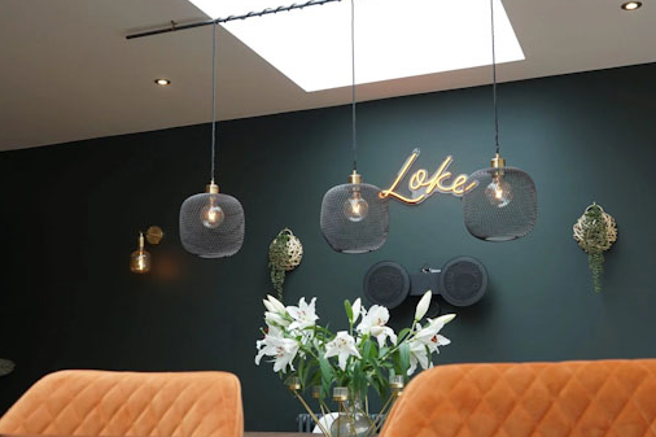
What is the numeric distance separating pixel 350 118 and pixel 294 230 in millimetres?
791

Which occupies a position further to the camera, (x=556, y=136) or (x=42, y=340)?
(x=42, y=340)

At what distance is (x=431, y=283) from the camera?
14.4ft

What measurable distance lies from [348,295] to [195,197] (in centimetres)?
163

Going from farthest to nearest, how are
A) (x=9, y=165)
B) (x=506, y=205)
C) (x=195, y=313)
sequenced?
(x=9, y=165) → (x=195, y=313) → (x=506, y=205)

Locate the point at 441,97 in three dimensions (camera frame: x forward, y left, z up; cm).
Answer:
(467, -69, 73)

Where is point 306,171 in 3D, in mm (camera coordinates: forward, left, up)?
(4953, 137, 298)

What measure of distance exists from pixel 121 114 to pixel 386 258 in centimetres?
203

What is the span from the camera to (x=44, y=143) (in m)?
5.81

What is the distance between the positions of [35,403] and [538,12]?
9.64ft

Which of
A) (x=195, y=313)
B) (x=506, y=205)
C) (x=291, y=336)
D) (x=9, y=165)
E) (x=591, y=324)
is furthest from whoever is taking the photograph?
(x=9, y=165)

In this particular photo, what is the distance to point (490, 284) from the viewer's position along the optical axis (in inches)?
170

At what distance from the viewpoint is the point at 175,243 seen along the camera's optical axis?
5249mm

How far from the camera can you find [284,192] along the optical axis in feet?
16.3

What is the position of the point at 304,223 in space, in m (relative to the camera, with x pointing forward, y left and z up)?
(4.87, 0.15, -0.03)

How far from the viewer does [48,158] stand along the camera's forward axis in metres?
5.85

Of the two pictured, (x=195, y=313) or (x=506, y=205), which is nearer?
(x=506, y=205)

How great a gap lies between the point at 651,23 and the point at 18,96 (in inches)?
143

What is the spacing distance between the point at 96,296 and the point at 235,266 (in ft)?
3.76

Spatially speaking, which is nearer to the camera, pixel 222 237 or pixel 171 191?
pixel 222 237

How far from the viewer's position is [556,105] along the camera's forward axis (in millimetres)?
4386

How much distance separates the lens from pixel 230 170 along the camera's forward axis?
204 inches

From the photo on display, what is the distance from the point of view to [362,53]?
4607 mm
